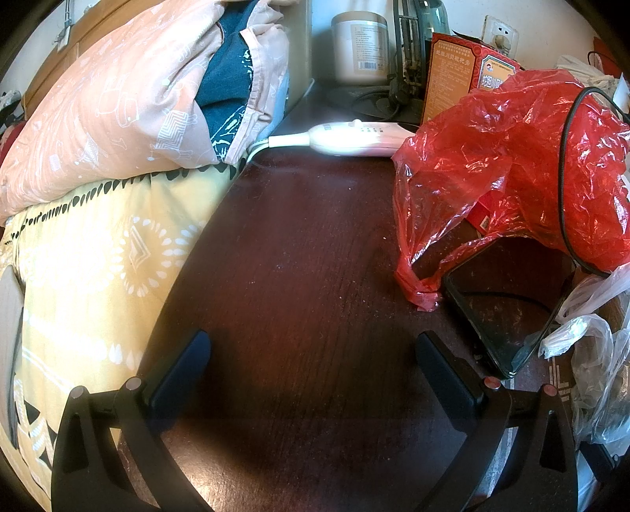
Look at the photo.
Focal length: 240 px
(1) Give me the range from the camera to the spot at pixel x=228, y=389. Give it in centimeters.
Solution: 9.3 cm
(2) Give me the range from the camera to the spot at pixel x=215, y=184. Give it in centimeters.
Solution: 18.4 cm
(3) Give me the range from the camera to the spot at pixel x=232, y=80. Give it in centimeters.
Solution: 12.8 cm
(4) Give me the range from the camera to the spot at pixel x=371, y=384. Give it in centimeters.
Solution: 9.4 cm
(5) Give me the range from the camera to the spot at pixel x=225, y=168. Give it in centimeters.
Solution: 18.7 cm
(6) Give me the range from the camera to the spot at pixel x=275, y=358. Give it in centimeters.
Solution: 10.2 cm
